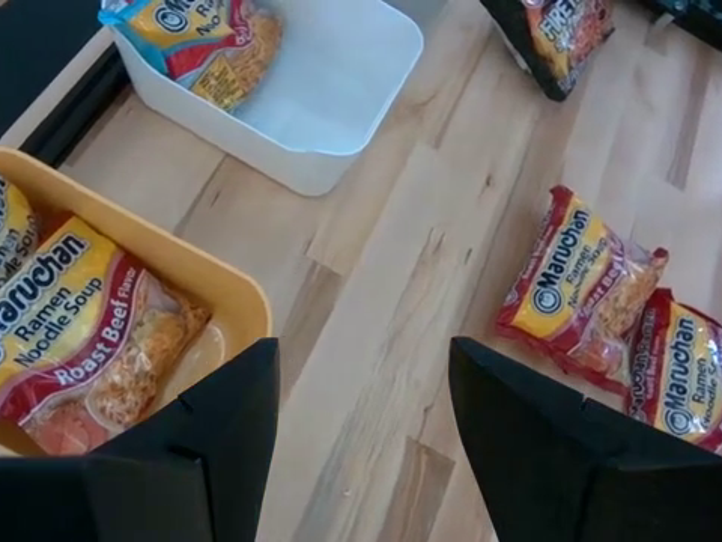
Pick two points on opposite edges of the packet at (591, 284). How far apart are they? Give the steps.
Physical span ~ 11.9 cm
Opposite edges: (558, 363), (613, 232)
Span in the image = sqrt((613 - 558)**2 + (363 - 232)**2) = 142 px
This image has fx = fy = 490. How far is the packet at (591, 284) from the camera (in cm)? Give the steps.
Distance = focal length * physical span / span in the image = 490 * 11.9 / 142 = 41.1 cm
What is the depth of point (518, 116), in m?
0.470
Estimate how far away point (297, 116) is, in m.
0.408
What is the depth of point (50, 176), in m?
0.275
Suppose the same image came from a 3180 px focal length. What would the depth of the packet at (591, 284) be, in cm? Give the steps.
Distance = focal length * physical span / span in the image = 3180 * 11.9 / 142 = 266.5 cm
